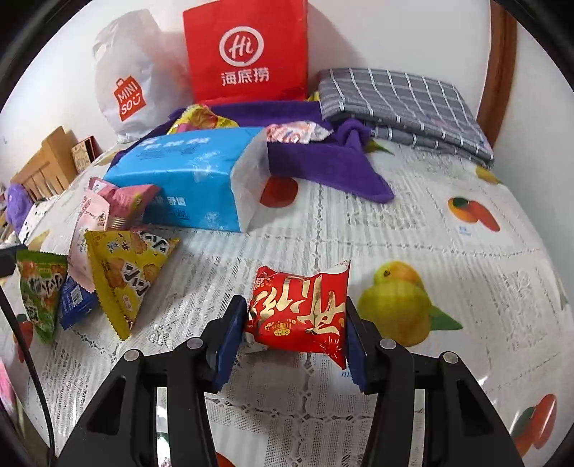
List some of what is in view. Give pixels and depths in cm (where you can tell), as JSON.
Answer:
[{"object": "blue tissue pack", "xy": [190, 179], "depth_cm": 14.1}, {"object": "red paper bag", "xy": [247, 54]}, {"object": "fruit-print bedcover", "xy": [412, 230], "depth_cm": 17.1}, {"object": "small blue packet", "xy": [74, 301]}, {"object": "red snack packet", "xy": [299, 309], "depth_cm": 9.6}, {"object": "grey checked cloth", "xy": [398, 104], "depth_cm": 29.7}]

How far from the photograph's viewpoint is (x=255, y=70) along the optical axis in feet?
1.009

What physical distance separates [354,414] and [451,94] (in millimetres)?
584

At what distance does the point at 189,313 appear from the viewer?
4.94 inches

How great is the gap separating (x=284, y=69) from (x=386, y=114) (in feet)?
0.652

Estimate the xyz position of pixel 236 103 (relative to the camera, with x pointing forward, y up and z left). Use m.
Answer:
(0.353, 0.270, 0.106)

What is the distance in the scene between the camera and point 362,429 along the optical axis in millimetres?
79

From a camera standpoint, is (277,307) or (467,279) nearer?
(277,307)

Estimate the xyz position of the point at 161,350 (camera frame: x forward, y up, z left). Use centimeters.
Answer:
(10.6, -6.4, 7.9)

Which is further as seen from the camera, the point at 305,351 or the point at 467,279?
the point at 467,279

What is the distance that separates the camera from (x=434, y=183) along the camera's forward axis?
22.3 centimetres

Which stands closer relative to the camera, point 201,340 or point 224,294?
point 201,340

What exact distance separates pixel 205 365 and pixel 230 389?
0.136 feet

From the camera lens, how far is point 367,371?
0.215ft

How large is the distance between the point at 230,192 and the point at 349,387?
0.140m

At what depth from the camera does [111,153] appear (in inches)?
13.88

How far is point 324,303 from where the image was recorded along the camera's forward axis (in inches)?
3.81

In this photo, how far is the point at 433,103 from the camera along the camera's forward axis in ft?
1.039
